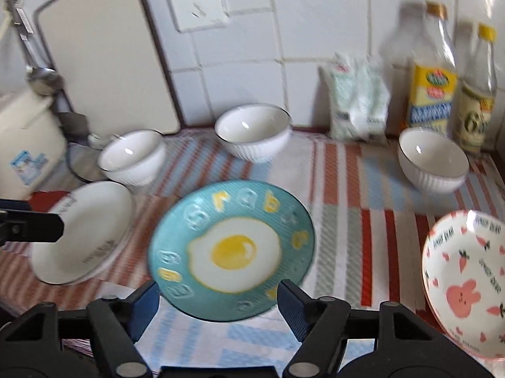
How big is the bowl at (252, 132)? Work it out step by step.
Actual size ≈ 11.8 cm
Edge pixels: (215, 133), (291, 133)
Apparent size = 291 − 215 = 76 px
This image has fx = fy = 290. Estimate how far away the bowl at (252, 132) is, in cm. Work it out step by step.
Distance = focal length × actual size / apparent size = 290 × 11.8 / 76 = 45.0 cm
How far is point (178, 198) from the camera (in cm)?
45.0
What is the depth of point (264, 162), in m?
0.459
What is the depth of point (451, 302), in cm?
24.3
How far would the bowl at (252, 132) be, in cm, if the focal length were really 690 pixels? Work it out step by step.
Distance = focal length × actual size / apparent size = 690 × 11.8 / 76 = 107.1 cm
